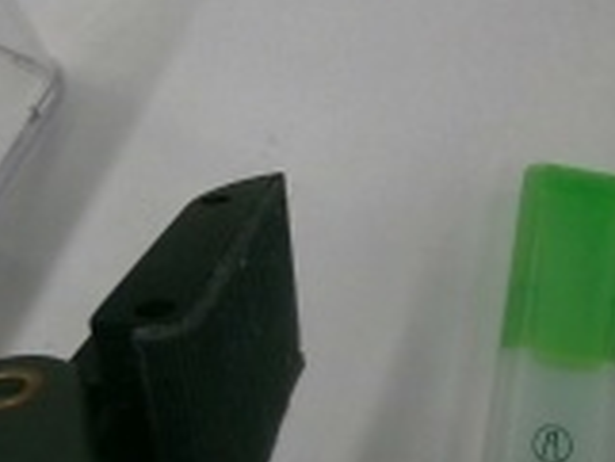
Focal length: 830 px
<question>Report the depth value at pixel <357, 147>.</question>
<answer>approximately 178 mm</answer>
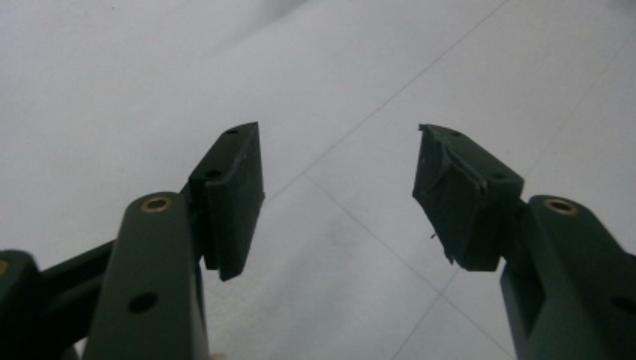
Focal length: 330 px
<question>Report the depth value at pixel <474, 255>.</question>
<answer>approximately 85 mm</answer>
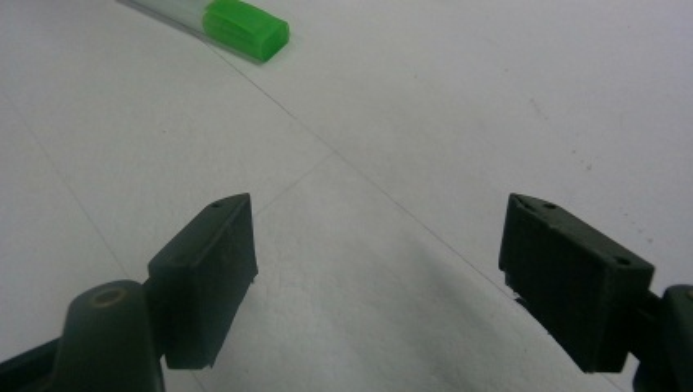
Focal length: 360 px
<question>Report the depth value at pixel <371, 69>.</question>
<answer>approximately 179 mm</answer>
